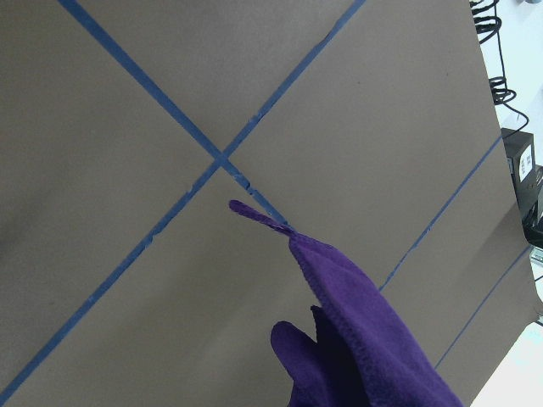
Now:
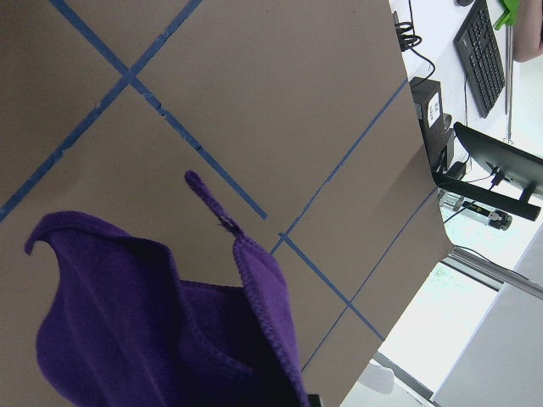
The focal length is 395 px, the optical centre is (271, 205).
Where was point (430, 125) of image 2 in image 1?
[522, 179]
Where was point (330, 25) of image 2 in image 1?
[422, 89]
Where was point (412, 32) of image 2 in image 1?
[504, 86]
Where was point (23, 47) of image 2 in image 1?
[123, 140]
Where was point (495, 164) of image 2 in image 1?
out of view
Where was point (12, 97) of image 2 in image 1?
[109, 189]
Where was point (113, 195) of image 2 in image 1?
[198, 276]
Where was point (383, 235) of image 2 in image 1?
[469, 299]
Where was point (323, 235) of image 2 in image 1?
[406, 303]
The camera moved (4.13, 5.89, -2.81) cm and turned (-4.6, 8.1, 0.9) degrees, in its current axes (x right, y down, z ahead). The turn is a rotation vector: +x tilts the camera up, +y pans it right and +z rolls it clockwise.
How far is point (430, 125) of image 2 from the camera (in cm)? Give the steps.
Same point in image 1: (522, 179)
Lens distortion: small
Corrected for the turn = (522, 179) rotated by (4.6, -8.1, -0.9) degrees = (451, 147)
Shift in y = 147 - 125 = 22 px
Pixels from centre = 147 - 205 = -58 px
Depth = (focal length * move down - pixels from centre * move ahead) / shift = (395 * 5.89 - (-58) * (-2.81)) / 22 = (2326.55 - 162.98) / 22 = 2163.57 / 22 = 98.3 cm
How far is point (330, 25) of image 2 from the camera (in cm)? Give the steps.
Same point in image 1: (422, 89)
Lens distortion: small
Corrected for the turn = (422, 89) rotated by (4.6, -8.1, -0.9) degrees = (362, 57)
Shift in x = 362 - 330 = 32 px
Pixels from centre = 362 - 271 = 91 px
Depth = (focal length * move right - pixels from centre * move ahead) / shift = (395 * 4.13 - 91 * (-2.81)) / 32 = (1631.35 - (-255.71)) / 32 = 1887.06 / 32 = 59.0 cm
